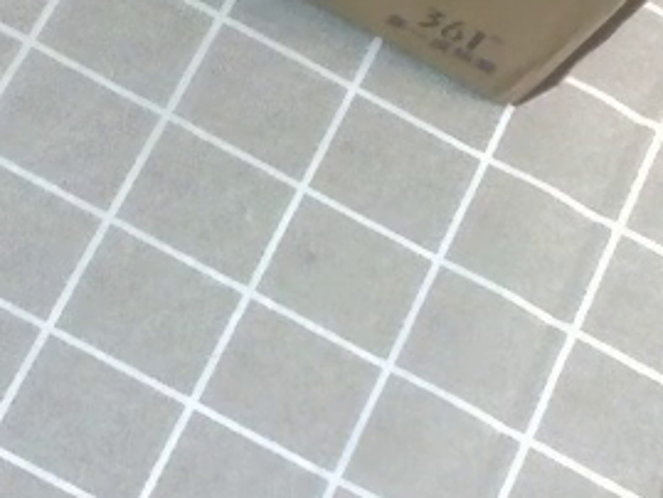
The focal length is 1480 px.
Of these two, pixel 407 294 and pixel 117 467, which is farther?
pixel 407 294

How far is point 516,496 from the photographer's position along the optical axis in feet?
1.472

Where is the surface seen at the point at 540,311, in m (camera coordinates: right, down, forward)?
(0.065, 0.020, 0.469)

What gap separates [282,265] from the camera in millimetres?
453

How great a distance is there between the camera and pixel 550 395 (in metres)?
0.461

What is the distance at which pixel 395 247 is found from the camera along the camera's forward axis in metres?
0.464

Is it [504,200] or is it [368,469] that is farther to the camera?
[504,200]

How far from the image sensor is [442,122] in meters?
0.481

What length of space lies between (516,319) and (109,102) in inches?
5.62

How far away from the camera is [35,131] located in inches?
17.57

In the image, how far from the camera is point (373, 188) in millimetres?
468

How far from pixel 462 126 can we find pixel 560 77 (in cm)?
3.9

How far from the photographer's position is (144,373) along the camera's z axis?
432 millimetres

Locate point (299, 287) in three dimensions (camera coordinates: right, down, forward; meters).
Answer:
(-0.010, 0.012, 0.452)

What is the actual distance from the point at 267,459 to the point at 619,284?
129 millimetres

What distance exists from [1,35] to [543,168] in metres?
0.177

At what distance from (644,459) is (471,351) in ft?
0.202

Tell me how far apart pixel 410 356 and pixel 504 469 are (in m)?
0.044

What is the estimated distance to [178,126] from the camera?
0.458m

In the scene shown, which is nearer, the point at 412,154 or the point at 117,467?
the point at 117,467

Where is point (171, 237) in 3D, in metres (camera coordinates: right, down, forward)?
(-0.048, -0.003, 0.447)
